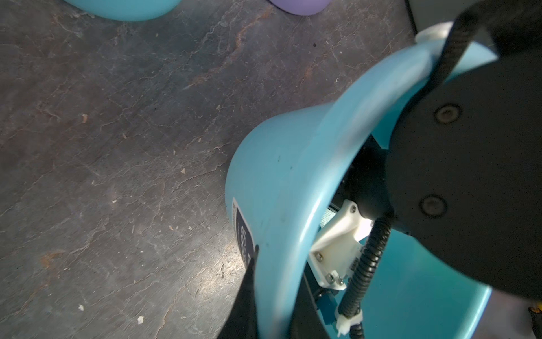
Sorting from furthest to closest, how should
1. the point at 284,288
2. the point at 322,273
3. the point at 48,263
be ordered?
the point at 48,263, the point at 322,273, the point at 284,288

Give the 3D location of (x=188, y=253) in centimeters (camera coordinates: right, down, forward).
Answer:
(-10.7, 10.4, 23.7)

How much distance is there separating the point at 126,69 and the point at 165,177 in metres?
0.125

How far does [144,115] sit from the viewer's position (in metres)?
0.225

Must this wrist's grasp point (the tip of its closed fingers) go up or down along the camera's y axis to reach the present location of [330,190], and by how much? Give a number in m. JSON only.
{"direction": "up", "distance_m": 0.043}

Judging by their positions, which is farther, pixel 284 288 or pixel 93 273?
pixel 93 273

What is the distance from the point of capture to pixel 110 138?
0.213m

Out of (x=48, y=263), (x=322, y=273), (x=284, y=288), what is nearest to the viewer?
(x=284, y=288)

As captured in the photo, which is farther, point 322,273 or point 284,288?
point 322,273

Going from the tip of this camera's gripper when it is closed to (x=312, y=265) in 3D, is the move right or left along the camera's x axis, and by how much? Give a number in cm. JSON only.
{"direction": "right", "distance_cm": 3.4}

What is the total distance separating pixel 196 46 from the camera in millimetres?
246

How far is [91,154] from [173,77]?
12.1 centimetres

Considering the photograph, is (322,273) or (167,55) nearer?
(322,273)

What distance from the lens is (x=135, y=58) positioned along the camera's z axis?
0.732ft

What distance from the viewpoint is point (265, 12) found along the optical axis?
11.04 inches

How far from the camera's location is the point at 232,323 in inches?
2.21

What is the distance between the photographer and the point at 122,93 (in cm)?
21.8

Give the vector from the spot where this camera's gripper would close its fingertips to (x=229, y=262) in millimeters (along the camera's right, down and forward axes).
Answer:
(-59, 72, 158)

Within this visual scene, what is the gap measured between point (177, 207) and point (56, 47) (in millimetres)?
201

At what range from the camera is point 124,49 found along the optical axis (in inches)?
8.64

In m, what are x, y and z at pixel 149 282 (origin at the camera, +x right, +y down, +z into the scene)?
(-0.146, 0.130, 0.222)

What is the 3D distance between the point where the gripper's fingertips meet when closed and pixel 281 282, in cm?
4.2

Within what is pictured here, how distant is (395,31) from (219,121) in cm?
38.1

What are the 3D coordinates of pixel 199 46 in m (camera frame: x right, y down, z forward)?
(-0.097, -0.145, 0.248)

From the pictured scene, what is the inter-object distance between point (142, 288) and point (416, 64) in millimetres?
305

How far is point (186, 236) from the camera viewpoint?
9.33 inches

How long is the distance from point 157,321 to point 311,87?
1.180 feet
